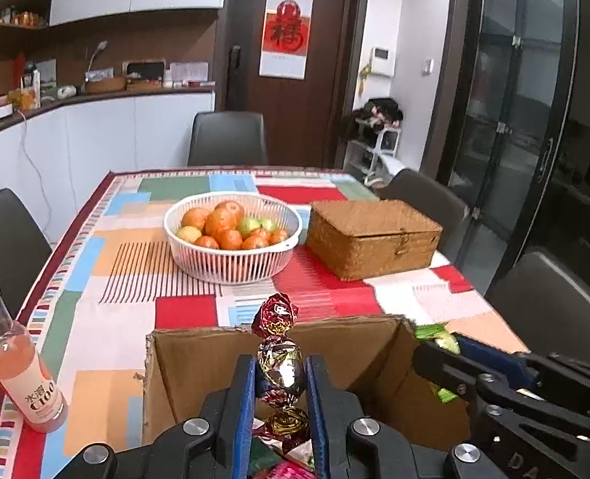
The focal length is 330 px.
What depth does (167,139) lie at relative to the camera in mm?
1766

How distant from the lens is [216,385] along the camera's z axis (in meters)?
0.278

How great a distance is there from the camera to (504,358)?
136 mm

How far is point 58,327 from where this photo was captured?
0.393m

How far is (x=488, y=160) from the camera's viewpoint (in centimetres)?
155.2

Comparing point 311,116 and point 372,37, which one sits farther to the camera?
point 311,116

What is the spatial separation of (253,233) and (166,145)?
1.478m

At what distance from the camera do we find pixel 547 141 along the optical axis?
1.134 meters

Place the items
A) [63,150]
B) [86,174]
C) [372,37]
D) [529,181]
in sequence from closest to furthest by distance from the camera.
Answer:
[529,181], [63,150], [86,174], [372,37]

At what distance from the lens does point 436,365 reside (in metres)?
0.140

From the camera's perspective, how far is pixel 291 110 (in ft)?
7.740

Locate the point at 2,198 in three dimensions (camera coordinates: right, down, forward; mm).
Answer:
(-761, -141, 619)

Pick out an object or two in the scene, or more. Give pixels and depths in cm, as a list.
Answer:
- white basket (233, 259): 51.2 cm
- table (111, 292): 48.6 cm
- foil-wrapped candy (280, 367): 11.1 cm
- woven box (370, 238): 57.3 cm
- open cardboard box (198, 362): 25.9 cm

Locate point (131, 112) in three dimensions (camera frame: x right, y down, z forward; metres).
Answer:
(-0.904, -0.745, 1.628)

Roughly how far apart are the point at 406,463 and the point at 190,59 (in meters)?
2.241

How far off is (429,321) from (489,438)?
1.576 feet

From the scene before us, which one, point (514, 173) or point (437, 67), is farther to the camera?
point (437, 67)

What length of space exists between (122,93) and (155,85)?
0.213 metres
